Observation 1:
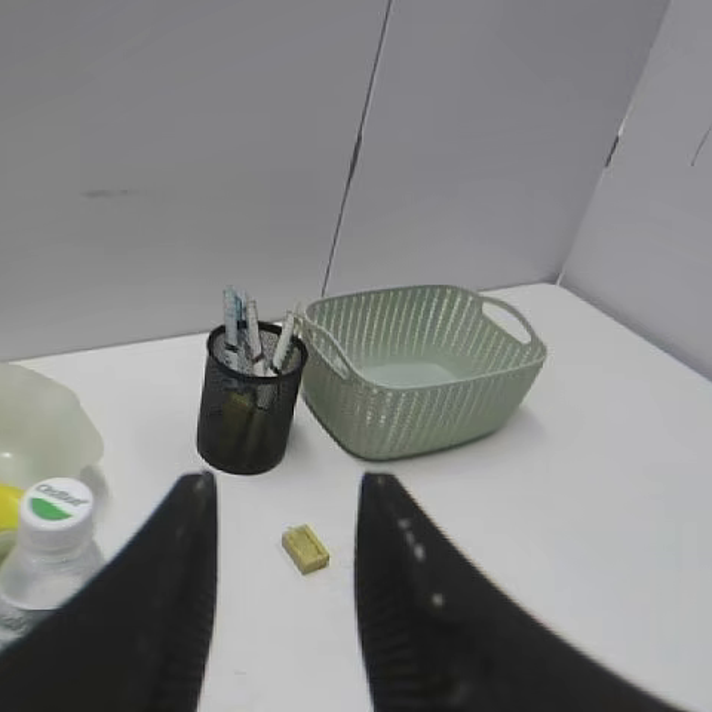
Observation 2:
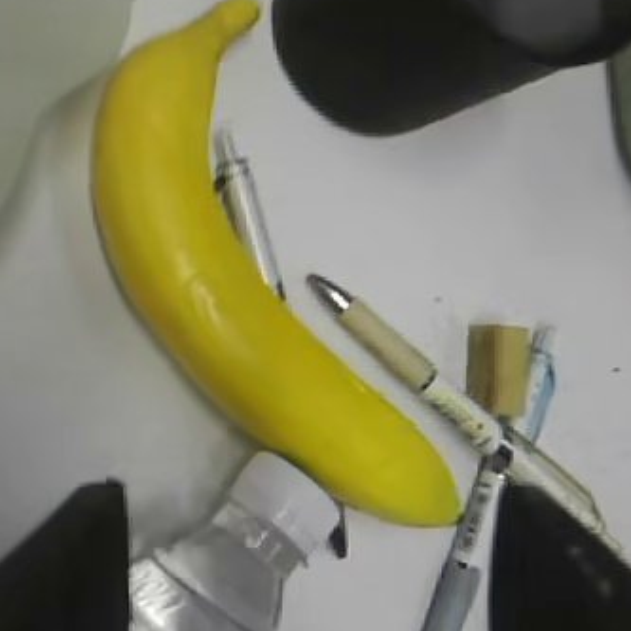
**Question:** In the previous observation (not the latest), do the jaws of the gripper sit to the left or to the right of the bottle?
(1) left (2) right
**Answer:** 2

